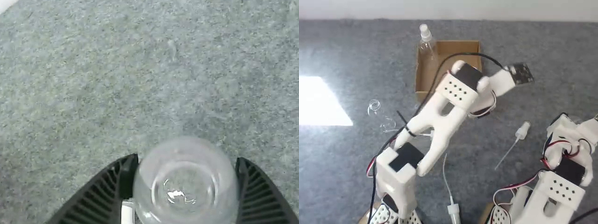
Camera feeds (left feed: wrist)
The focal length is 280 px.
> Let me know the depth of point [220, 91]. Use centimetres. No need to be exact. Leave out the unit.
28
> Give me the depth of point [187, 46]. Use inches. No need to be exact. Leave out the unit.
13
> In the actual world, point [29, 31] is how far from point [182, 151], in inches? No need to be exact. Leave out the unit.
14
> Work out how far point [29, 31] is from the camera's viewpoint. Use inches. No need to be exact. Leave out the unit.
16
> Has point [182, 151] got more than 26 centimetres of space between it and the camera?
No
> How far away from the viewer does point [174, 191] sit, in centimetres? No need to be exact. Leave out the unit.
12
